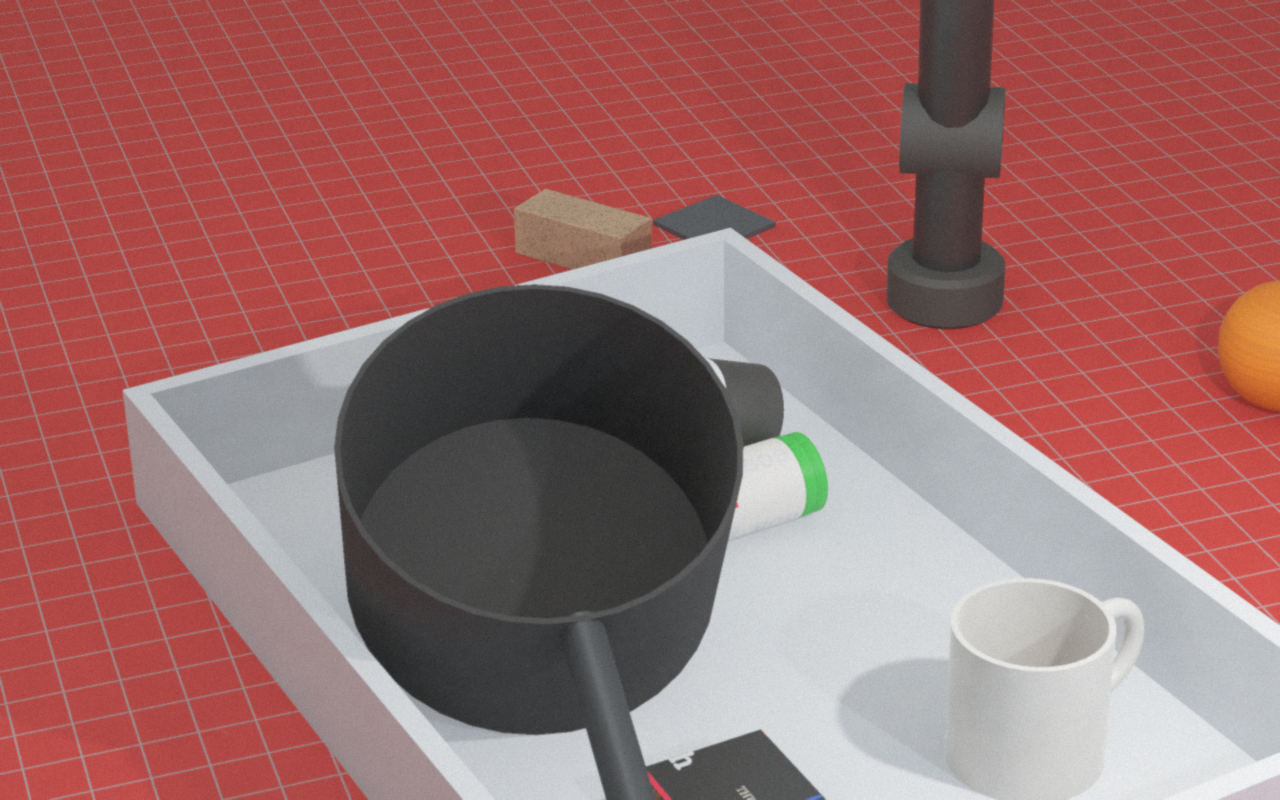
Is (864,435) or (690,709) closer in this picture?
(690,709)

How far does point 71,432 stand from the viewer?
5.407 feet

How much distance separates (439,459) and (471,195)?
0.502 meters

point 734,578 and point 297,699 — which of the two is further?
point 734,578

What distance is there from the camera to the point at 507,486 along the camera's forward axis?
1.452 metres

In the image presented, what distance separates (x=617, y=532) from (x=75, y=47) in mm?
927

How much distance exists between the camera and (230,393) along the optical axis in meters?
1.562

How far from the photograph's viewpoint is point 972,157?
1.691 metres

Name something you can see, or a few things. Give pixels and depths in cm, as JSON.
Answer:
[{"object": "box", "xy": [577, 230], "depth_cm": 180.8}, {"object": "mug", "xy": [1034, 708], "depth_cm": 129.1}]

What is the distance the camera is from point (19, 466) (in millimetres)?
1614

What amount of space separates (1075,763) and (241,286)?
73.2 cm

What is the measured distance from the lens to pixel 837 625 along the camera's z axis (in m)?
1.454

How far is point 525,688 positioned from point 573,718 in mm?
43

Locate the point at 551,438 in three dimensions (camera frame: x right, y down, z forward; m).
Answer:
(-0.048, 0.021, 1.472)

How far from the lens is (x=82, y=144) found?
6.610ft

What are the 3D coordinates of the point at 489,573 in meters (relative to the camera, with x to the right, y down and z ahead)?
(-0.078, 0.090, 1.420)

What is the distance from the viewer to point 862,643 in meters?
1.439

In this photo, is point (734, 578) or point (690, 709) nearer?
point (690, 709)
